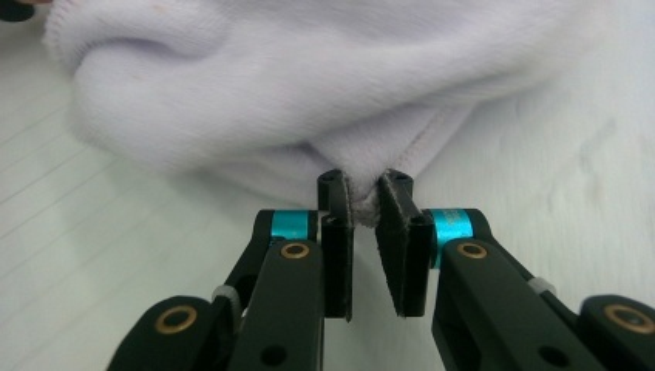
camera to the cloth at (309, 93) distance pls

Looks like 8.9 centimeters.

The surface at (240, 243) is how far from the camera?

About 12.8 centimeters from the camera.

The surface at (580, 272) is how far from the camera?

Maybe 10.5 centimeters.

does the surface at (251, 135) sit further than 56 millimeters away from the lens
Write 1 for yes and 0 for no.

1

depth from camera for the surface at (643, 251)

The surface at (643, 251) sits about 10.5 centimeters away.

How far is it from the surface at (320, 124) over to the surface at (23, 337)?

Roughly 13.4 centimeters in a straight line.

